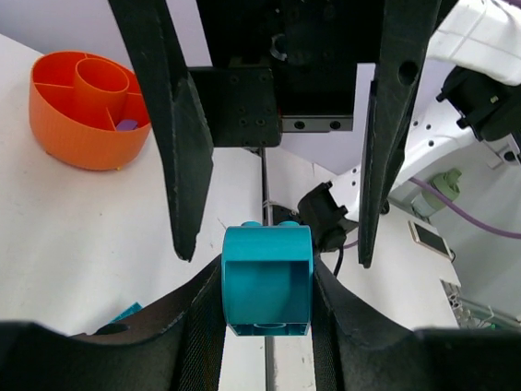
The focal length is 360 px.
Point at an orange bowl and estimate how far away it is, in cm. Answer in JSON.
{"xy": [85, 97], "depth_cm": 44.0}
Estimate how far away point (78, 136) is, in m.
0.433
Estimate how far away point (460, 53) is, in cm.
31.9
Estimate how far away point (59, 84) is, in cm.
49.2
